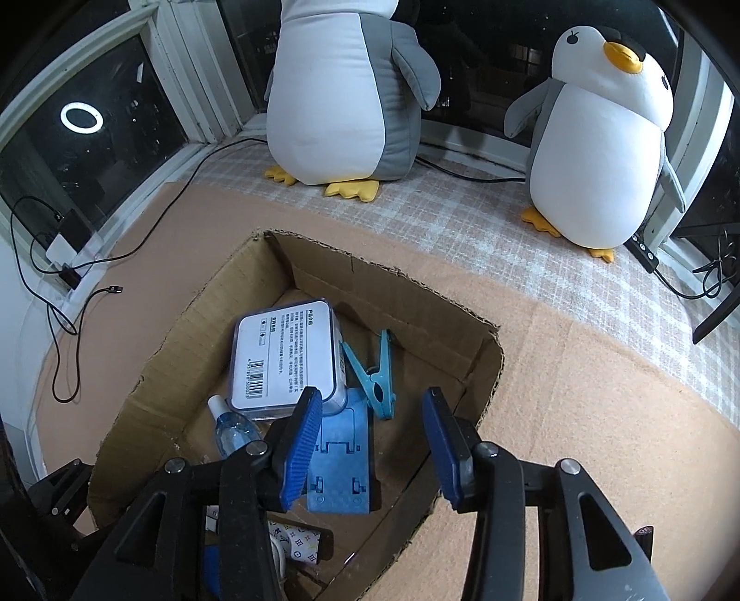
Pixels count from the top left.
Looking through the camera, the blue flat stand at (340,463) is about 6 inches away.
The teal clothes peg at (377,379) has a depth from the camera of 6 inches.
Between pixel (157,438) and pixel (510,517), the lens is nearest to pixel (510,517).
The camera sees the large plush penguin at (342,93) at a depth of 8 inches.
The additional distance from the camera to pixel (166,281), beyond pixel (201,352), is 3 inches.
